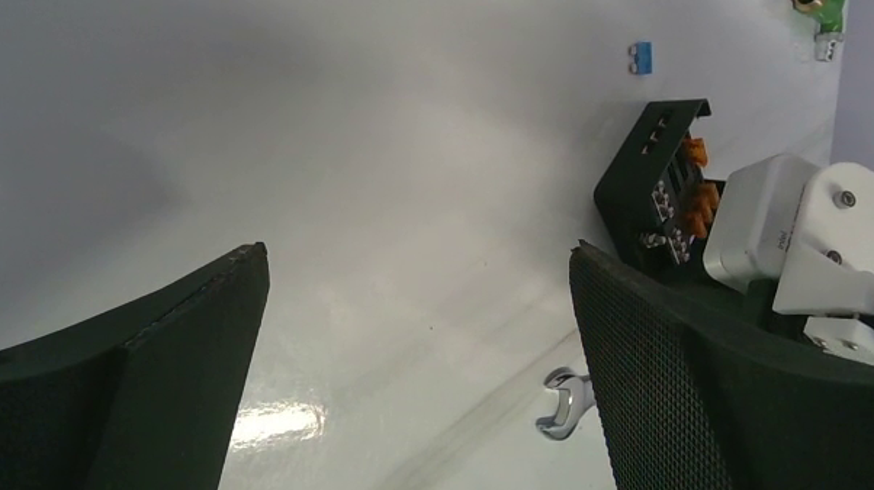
Q1. Relative to the TCP, is the blue fuse off to the right? Answer yes or no.
A1. Yes.

Q2. How far is the blue fuse beyond where the jaws currently end, along the gripper axis?
A2. 7.4 inches.

